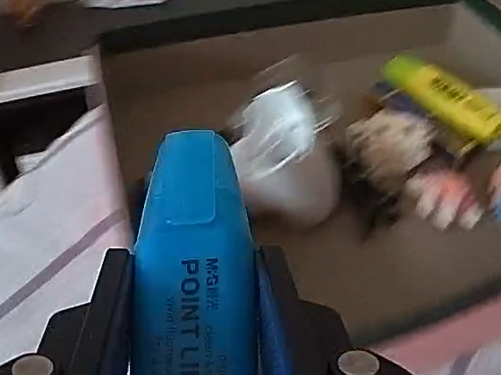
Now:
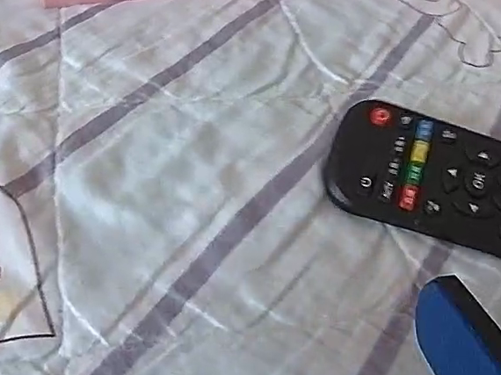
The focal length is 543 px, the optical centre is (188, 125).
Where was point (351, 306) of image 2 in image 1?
out of view
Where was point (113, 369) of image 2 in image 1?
out of view
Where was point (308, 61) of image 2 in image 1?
out of view
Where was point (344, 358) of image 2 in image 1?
out of view
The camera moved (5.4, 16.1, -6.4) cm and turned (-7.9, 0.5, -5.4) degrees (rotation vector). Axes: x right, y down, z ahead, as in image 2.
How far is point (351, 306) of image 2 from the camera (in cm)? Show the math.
Match in image 1: out of view, so can't triangulate
Estimated depth ≈ 15.1 cm
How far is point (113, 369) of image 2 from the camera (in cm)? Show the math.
Match in image 1: out of view, so can't triangulate
Estimated depth ≈ 13.8 cm
